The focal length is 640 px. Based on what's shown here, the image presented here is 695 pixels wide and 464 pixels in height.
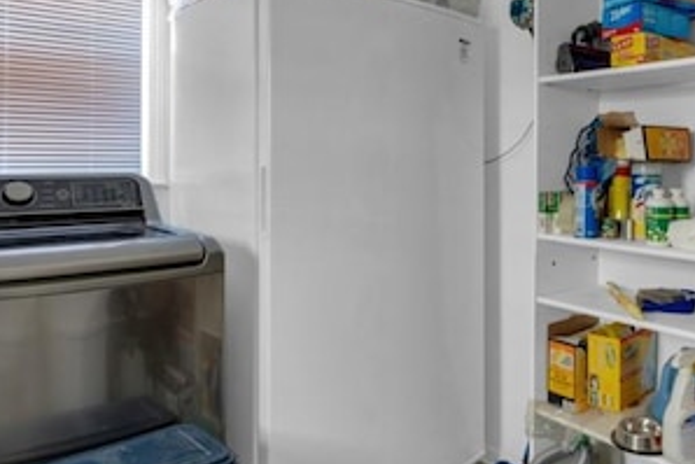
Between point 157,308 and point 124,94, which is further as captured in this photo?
point 124,94

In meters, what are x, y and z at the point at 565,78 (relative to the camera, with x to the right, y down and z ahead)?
(0.62, -0.44, 1.71)

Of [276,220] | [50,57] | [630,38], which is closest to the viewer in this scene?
[630,38]

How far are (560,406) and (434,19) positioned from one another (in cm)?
127

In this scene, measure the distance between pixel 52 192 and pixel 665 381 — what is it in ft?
5.72

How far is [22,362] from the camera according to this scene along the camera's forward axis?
162cm

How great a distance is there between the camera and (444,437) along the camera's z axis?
2241mm

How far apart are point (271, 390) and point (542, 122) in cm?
107

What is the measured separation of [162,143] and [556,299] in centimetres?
156

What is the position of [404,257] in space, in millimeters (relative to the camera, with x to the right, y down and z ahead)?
(198, 74, 2069)

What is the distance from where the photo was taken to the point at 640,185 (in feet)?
5.47

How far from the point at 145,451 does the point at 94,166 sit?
1.19 m

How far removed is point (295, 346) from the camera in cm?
190

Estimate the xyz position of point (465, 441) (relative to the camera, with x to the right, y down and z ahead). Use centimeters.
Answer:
(43, 72, 232)

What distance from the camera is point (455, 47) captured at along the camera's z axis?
2120mm

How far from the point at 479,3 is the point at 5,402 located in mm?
1901

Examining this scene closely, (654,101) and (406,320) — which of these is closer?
(654,101)

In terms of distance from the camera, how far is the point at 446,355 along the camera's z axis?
2.22 metres

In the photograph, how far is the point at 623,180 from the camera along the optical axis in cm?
171

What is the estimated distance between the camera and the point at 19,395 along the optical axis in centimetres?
163

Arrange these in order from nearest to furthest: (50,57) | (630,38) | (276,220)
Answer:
(630,38)
(276,220)
(50,57)

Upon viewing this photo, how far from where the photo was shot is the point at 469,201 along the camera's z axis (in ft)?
7.30

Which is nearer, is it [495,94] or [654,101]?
[654,101]
